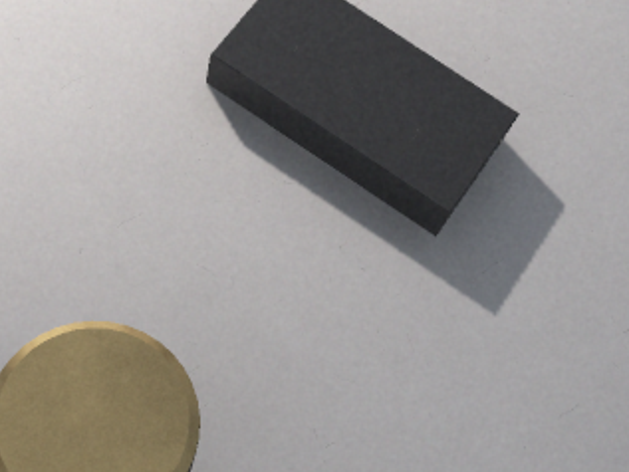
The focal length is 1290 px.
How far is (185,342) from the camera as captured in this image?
0.575 metres

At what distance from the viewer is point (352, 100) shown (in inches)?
23.74

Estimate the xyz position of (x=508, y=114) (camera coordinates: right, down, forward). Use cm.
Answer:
(9.2, -5.8, 61.3)

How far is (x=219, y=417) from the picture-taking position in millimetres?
564

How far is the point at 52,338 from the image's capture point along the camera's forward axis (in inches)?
17.84

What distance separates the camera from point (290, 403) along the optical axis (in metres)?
0.571

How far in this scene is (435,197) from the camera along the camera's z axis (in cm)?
59.0

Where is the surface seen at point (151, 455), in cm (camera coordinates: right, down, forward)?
(-5.6, 7.5, 44.3)

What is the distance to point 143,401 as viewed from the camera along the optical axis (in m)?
0.449

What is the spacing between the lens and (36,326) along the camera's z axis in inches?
22.33

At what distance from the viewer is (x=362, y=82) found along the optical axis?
0.608 metres

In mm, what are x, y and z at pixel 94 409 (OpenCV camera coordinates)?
(-76, 60, 446)
